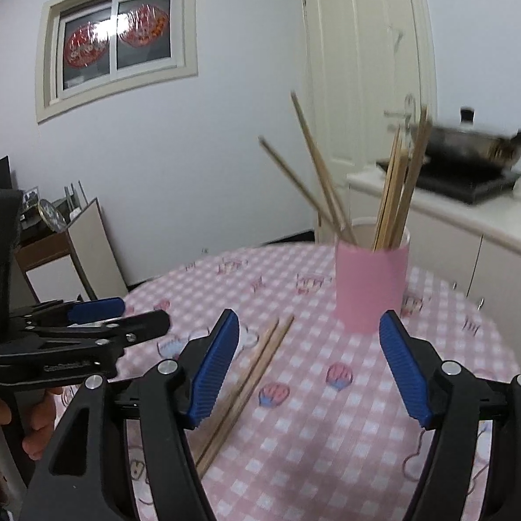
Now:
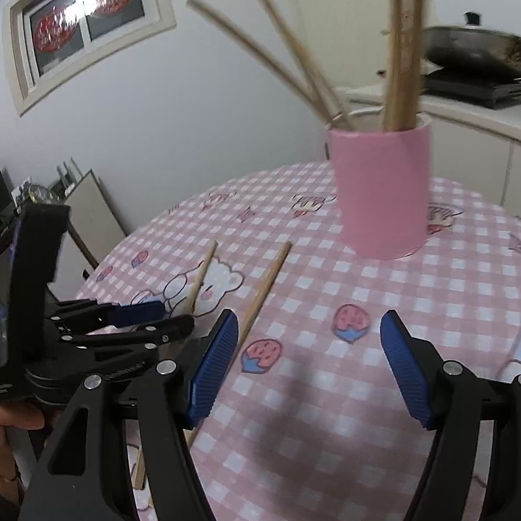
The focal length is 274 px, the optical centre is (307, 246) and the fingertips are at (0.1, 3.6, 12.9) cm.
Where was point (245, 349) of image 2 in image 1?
[261, 389]
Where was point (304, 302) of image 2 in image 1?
[306, 359]
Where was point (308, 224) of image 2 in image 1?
[309, 301]
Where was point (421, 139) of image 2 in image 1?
[402, 256]
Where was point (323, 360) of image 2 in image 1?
[319, 400]
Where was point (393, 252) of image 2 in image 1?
[373, 329]
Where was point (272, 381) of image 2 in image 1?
[282, 412]
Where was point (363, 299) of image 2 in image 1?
[349, 361]
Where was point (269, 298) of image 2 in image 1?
[279, 354]
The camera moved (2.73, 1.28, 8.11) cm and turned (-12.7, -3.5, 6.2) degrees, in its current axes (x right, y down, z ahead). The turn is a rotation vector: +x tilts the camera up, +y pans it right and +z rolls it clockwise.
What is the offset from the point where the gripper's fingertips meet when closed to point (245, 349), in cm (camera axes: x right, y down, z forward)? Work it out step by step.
Match in image 1: (261, 389)
Lens distortion: significant, but it mostly cancels in the depth
Without the rotation = (261, 389) rotated by (12.7, 3.5, -6.2) degrees = (292, 321)
Parallax in x = 292 - 245 = 47 px
Pixels from centre = 292 - 307 = -15 px
Depth = (focal length · move right - pixels from centre · move ahead) / parallax = (274 · 2.73 - (-15) · 8.11) / 47 = (748.02 - (-121.65)) / 47 = 869.67 / 47 = 18.5 cm
Right of the camera ≈ -4.5 cm
Down from the camera ≈ 7.5 cm
Offset = (right, down, depth) - fingertips = (-4.5, 7.5, 18.5) - (0.1, 3.6, 12.9) = (-4.6, 3.9, 5.6) cm
If I closed now, would that point be between the fingertips? no
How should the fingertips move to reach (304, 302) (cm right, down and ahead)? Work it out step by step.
Match in image 1: (306, 359)
Lens distortion: small
Without the rotation = (306, 359) rotated by (12.7, 3.5, -6.2) degrees = (331, 292)
Parallax in x = 331 - 304 = 27 px
Pixels from centre = 331 - 307 = 24 px
Depth = (focal length · move right - pixels from centre · move ahead) / parallax = (274 · 2.73 - 24 · 8.11) / 27 = (748.02 - 194.64) / 27 = 553.38 / 27 = 20.5 cm
Right of the camera = (x - centre x) · depth / focal length = (304 - 307) · 20.5 / 274 = -0.2 cm
Down from the camera = (y - centre y) · depth / focal length = (302 - 246) · 20.5 / 274 = 4.2 cm
Offset = (right, down, depth) - fingertips = (-0.2, 4.2, 20.5) - (0.1, 3.6, 12.9) = (-0.3, 0.6, 7.6) cm
If I closed now, would that point be between the fingertips? no
